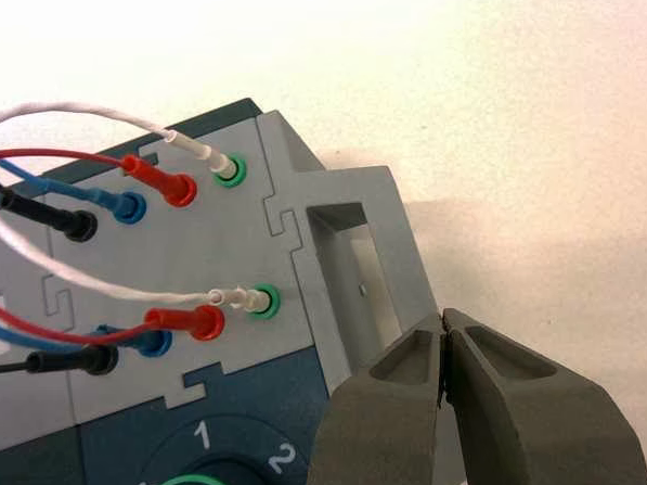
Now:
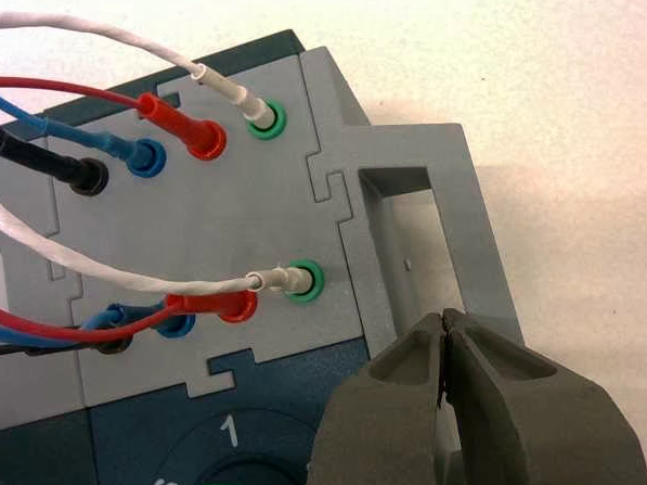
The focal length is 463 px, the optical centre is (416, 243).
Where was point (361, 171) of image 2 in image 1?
[309, 209]
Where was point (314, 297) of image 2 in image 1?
[272, 315]
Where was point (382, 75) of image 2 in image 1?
[337, 128]
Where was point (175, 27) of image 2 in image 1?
[156, 96]
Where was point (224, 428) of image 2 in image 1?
[198, 433]
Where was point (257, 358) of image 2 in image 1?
[225, 370]
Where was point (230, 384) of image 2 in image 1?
[202, 394]
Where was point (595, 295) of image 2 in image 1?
[531, 308]
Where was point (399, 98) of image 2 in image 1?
[353, 147]
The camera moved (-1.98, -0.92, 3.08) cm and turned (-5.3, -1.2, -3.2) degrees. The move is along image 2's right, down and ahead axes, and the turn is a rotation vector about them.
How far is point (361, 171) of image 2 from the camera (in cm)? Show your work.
In image 1: (309, 209)
Lens distortion: small
With the camera's turn undone = (309, 209) rotated by (5.3, 1.2, 3.2) degrees = (321, 160)
Parallax in x = 321 - 361 = -40 px
Pixels from centre = 321 - 416 = -95 px
Depth = (focal length × move right - pixels from centre × move ahead) / parallax = (463 × (-1.98) - (-95) × 3.08) / (-40) = (-916.74 - (-292.6)) / (-40) = -624.14 / (-40) = 15.6 cm
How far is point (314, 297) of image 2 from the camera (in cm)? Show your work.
In image 1: (272, 315)
Lens distortion: small
With the camera's turn undone = (272, 315) rotated by (5.3, 1.2, 3.2) degrees = (281, 264)
Parallax in x = 281 - 314 = -33 px
Pixels from centre = 281 - 416 = -135 px
Depth = (focal length × move right - pixels from centre × move ahead) / parallax = (463 × (-1.98) - (-135) × 3.08) / (-33) = (-916.74 - (-415.8)) / (-33) = -500.94 / (-33) = 15.2 cm
